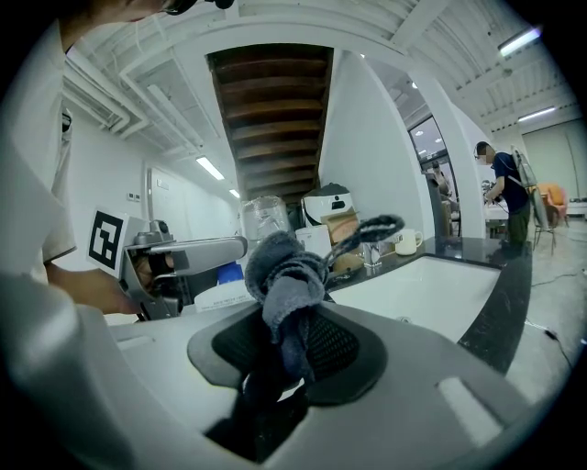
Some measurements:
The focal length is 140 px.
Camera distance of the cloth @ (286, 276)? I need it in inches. 3.4 in
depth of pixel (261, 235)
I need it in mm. 1430 mm
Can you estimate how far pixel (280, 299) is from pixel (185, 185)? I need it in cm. 333.8 cm
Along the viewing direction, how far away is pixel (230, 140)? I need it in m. 1.459 m
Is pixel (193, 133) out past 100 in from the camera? No
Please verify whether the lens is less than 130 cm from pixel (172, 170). No
